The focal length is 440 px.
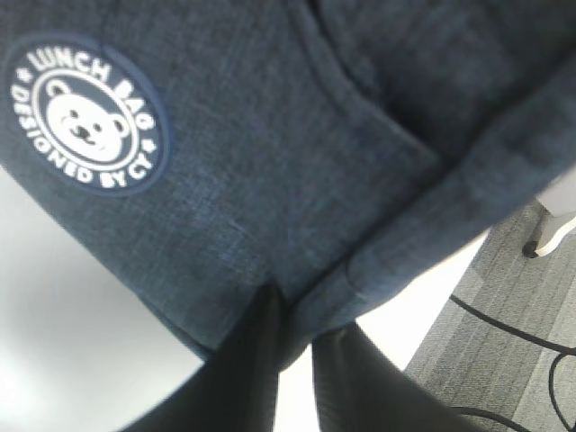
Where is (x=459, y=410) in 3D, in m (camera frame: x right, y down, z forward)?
(0.415, 0.507, 1.082)

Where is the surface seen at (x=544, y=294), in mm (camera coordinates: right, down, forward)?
(764, 277, 1328)

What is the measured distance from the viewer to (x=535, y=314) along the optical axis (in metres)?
1.28

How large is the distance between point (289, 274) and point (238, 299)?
0.02 metres

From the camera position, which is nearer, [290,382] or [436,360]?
[290,382]

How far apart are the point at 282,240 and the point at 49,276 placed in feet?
0.32

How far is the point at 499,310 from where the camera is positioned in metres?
1.24

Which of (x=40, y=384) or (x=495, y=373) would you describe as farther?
(x=495, y=373)

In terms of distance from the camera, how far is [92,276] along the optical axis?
0.17 metres

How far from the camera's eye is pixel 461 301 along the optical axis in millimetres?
1185

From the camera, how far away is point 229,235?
12.1cm

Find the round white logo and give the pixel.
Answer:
[86,112]

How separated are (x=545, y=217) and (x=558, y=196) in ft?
0.41

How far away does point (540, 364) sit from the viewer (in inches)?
48.62

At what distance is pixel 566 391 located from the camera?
125.1 cm

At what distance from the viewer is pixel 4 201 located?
161 millimetres

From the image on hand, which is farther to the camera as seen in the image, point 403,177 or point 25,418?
point 25,418

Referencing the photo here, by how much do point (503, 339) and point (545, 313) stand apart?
0.20 metres

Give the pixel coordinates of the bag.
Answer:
[271, 162]
